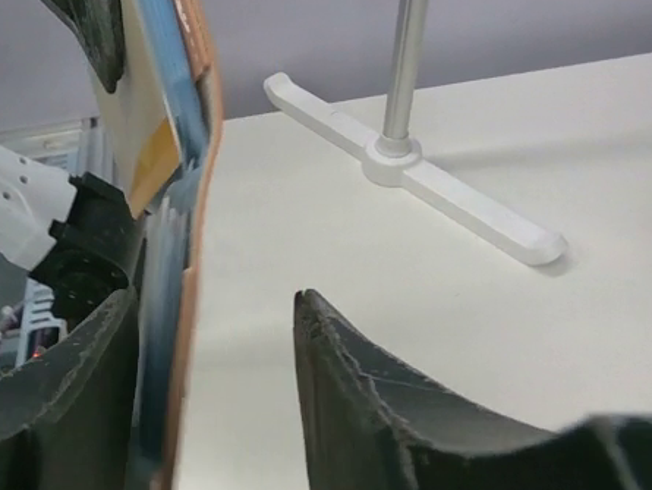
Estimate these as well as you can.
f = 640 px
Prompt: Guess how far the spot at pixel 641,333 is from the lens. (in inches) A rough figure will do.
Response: Somewhere near 21 inches.

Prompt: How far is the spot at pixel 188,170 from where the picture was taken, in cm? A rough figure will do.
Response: Looks like 13 centimetres.

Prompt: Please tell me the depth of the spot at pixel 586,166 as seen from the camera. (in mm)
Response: I'd estimate 669 millimetres.

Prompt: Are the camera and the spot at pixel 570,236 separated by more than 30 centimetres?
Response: yes

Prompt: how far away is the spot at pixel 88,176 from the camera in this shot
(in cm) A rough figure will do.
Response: Somewhere near 44 centimetres.

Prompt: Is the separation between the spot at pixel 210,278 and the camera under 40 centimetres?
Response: no

